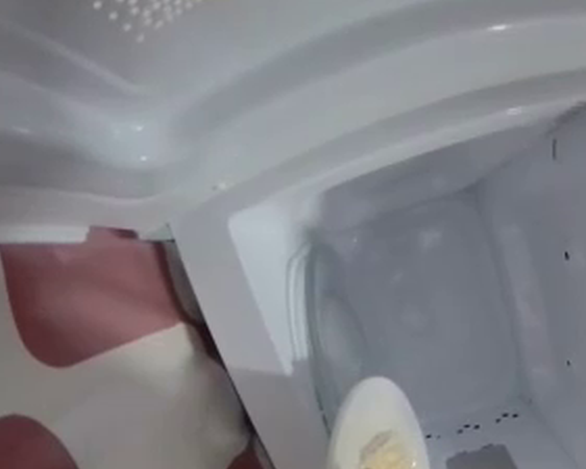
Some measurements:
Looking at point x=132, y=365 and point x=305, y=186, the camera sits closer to point x=132, y=365.
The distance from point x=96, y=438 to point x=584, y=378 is 13.0 in.
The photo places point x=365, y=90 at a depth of 3.6 in.
